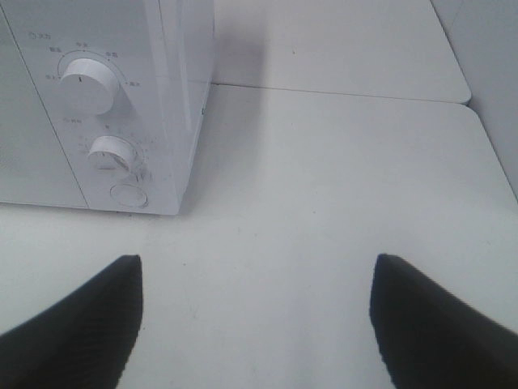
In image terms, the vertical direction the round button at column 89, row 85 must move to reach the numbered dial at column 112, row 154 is down.
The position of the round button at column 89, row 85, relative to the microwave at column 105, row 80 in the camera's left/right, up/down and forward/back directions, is 0.4 in to the left, 0.2 in down and 0.1 in back.
